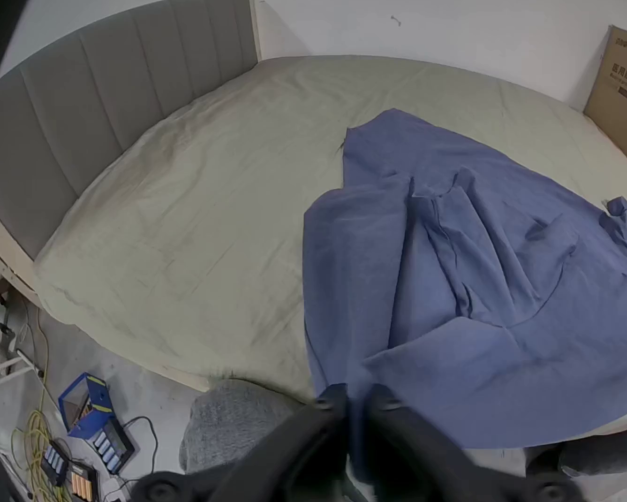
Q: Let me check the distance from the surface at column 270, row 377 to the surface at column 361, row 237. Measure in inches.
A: 5.3 in
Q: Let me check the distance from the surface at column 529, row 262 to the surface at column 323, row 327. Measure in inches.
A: 8.1 in
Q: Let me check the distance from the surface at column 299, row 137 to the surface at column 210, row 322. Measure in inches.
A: 12.7 in
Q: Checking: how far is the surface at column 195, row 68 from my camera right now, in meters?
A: 0.666 m
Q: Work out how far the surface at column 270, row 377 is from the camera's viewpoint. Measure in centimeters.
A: 18.6 cm
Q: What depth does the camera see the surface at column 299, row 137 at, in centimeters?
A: 41.5 cm
